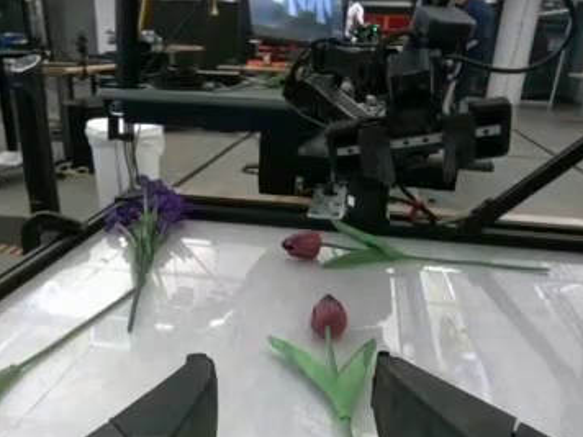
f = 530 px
I'm about to grab the dark red tulip. How wide is it? In centimeters, please. Just the number.
3.7
hey which is further back, the purple sprig or the dark red tulip
purple sprig
In the actual world, the dark red tulip at column 331, row 318 is how far from the purple sprig at column 144, row 207? In centimeters, please. Just the number.
36.0
